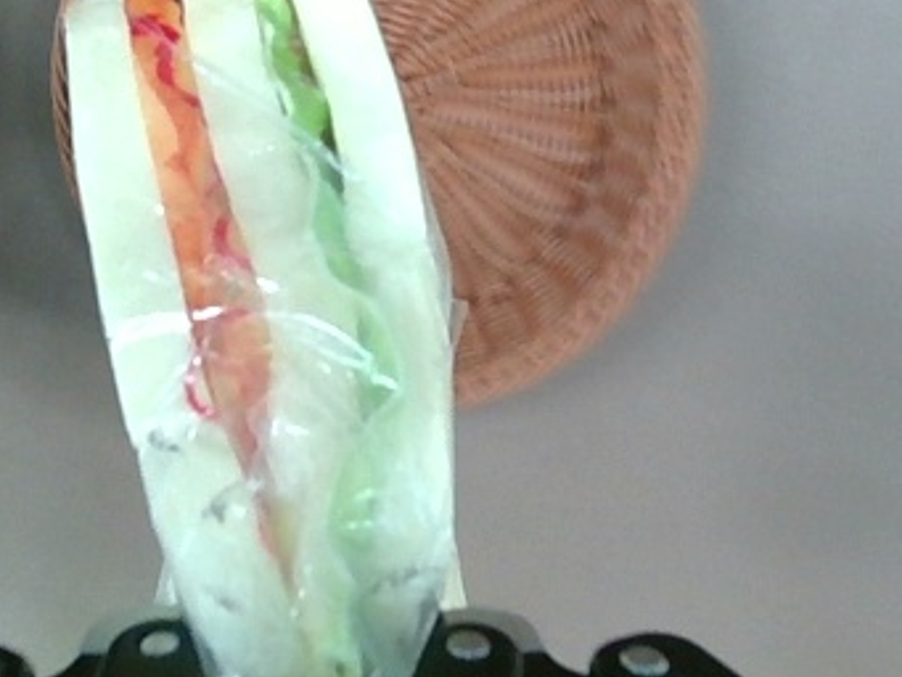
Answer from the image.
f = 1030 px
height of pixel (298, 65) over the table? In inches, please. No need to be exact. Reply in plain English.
Its height is 14 inches.
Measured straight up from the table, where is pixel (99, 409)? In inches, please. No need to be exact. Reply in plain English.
It's 0 inches up.
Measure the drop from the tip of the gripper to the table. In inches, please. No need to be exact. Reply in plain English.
The tips are 14 inches up.
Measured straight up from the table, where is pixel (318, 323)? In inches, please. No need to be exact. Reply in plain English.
It's 15 inches up.
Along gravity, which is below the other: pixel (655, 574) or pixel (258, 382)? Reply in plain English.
It's pixel (655, 574).
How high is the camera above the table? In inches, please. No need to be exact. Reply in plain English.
It's 20 inches up.
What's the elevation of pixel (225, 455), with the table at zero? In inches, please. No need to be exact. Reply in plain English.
It's 16 inches up.
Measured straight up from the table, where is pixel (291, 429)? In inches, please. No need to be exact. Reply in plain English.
It's 16 inches up.
